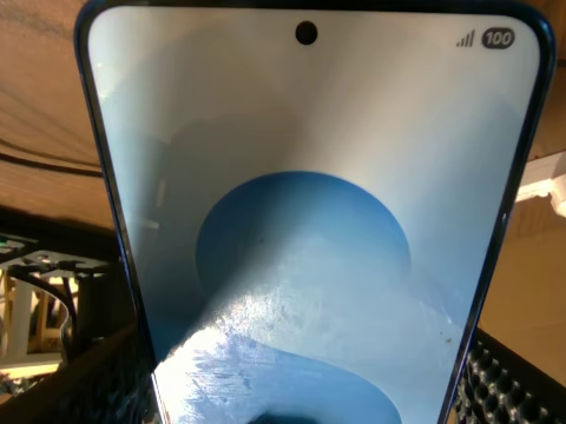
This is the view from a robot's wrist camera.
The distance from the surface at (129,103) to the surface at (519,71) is 0.062 metres.
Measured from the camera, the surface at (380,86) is 0.060 metres away.
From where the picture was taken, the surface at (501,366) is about 0.074 metres away.
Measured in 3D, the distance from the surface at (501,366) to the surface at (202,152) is 0.072 metres.
